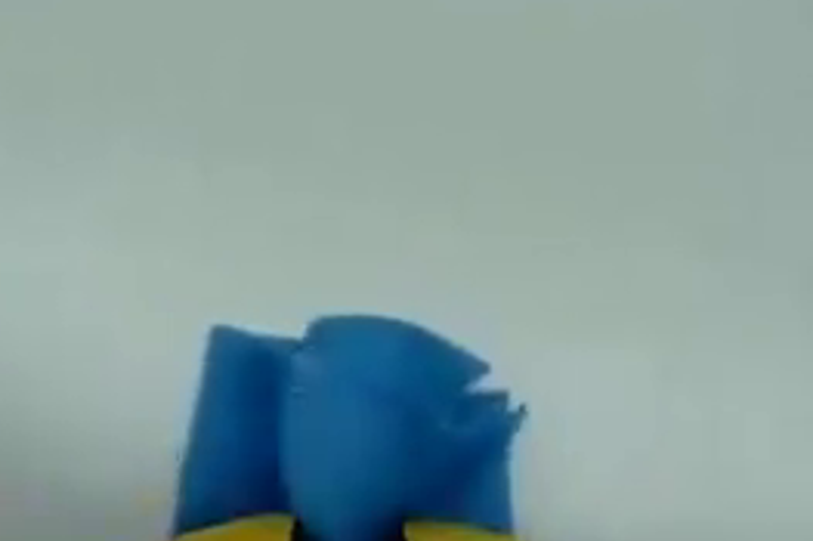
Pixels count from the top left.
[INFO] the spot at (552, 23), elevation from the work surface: 0.0 inches.
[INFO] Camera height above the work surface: 5.5 inches.
